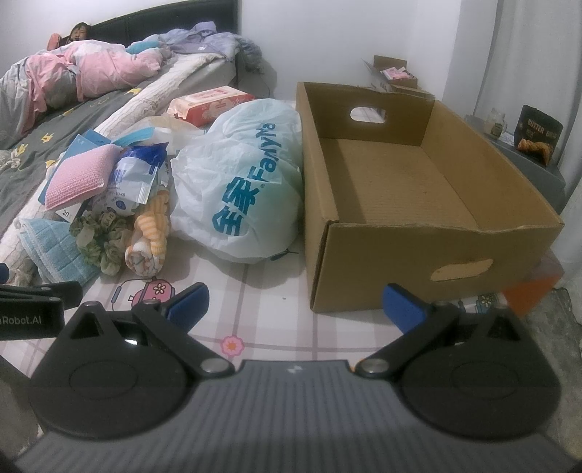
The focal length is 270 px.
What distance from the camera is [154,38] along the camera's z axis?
1089 millimetres

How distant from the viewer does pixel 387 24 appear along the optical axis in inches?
61.38

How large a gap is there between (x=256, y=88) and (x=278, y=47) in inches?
14.83

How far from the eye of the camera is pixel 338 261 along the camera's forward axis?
0.20 metres

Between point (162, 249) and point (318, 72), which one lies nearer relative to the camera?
point (162, 249)

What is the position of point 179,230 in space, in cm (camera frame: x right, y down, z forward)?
(-12.6, 0.9, 27.2)

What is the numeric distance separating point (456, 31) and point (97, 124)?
176.8 centimetres

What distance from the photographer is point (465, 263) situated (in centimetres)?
21.0

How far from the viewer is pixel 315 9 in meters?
1.51

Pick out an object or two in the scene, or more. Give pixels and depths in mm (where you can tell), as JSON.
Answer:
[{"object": "snack tin", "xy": [538, 131]}, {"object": "empty cardboard box", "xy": [418, 175], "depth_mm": 460}, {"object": "small box", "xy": [393, 75], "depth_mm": 1595}]

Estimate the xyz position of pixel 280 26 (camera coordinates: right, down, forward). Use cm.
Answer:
(-11.4, -141.7, 159.8)

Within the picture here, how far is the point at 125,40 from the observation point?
1.45 m

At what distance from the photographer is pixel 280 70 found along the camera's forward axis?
72.64 inches

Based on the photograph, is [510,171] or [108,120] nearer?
[510,171]

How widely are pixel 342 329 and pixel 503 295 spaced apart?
0.23 metres

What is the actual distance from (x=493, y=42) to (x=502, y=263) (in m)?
1.77

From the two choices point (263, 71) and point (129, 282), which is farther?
point (263, 71)

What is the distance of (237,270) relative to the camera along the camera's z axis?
0.29 metres
